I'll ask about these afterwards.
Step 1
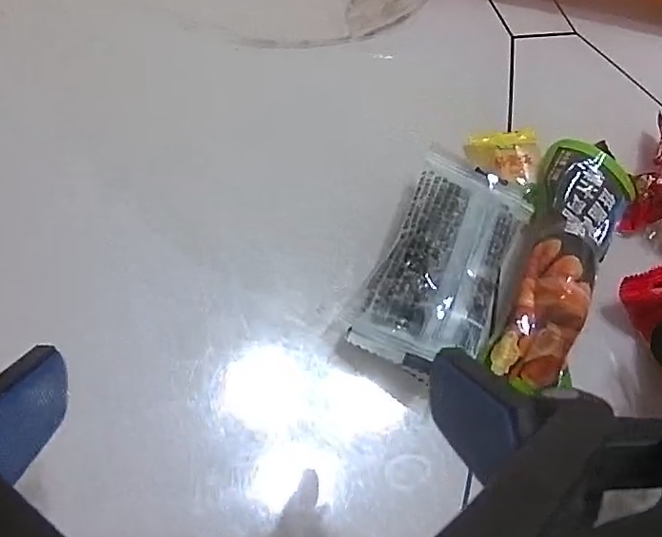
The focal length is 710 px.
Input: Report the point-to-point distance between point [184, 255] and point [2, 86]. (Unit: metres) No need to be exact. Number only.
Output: 0.11
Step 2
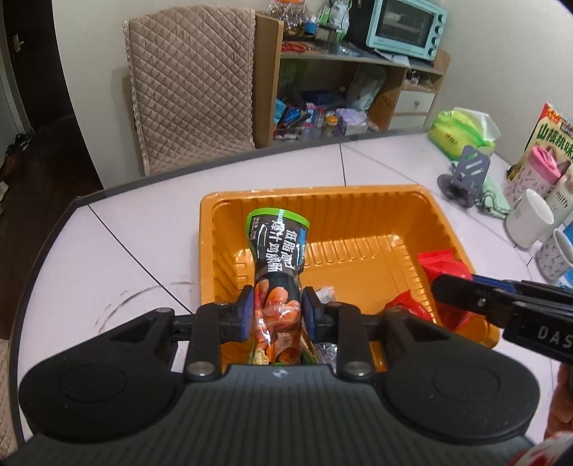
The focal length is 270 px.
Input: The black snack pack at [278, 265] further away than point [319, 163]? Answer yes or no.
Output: no
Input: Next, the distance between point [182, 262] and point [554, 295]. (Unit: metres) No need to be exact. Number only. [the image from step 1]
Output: 0.14
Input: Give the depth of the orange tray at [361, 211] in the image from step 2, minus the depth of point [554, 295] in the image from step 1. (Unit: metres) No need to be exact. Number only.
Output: 0.05
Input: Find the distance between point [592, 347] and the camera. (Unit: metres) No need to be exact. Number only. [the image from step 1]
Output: 0.28
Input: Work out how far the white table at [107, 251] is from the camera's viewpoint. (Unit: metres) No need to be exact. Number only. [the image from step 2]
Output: 0.28
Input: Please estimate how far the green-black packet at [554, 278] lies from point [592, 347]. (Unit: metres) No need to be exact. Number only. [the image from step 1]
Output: 0.05
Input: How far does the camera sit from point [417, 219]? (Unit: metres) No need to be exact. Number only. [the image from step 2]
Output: 0.31
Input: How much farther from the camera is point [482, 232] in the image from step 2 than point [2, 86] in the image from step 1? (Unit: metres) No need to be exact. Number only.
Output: 0.10
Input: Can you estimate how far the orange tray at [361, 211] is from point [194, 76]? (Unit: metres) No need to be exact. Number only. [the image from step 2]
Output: 0.77
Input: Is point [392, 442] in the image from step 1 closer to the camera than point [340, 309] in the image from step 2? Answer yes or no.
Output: no
